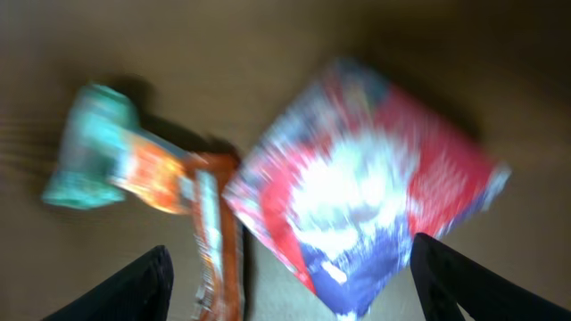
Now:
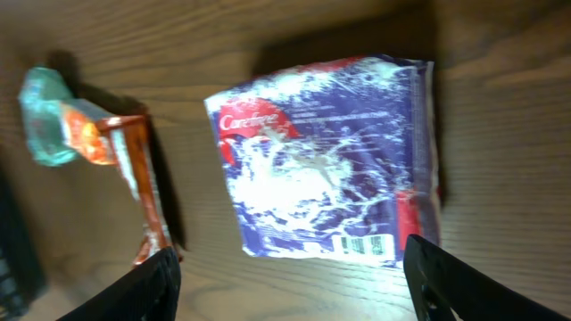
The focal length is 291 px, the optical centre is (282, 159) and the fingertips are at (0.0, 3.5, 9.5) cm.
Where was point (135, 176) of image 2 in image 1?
[220, 230]
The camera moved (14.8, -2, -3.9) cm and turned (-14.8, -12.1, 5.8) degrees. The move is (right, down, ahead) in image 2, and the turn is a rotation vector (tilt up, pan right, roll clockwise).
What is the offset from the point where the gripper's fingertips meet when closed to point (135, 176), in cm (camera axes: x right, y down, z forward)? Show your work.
In image 1: (220, 230)
Lens distortion: small
Corrected for the turn = (220, 230) rotated by (14.8, 12.1, -5.8) degrees = (287, 155)
Parallax in x = 287 - 135 = 152 px
Pixels from centre = 287 - 282 = 5 px
Depth = (focal length * move right - pixels from centre * move ahead) / parallax = (291 * 14.8 - 5 * (-3.9)) / 152 = (4306.8 - (-19.5)) / 152 = 4326.3 / 152 = 28.5 cm
Right of the camera: about -14.6 cm
Down from the camera: about 1.7 cm
Offset = (right, down, depth) - fingertips = (-14.6, 1.7, 28.5) - (0.0, 3.5, 9.5) = (-14.6, -1.8, 19.0) cm
Between the fingers? no
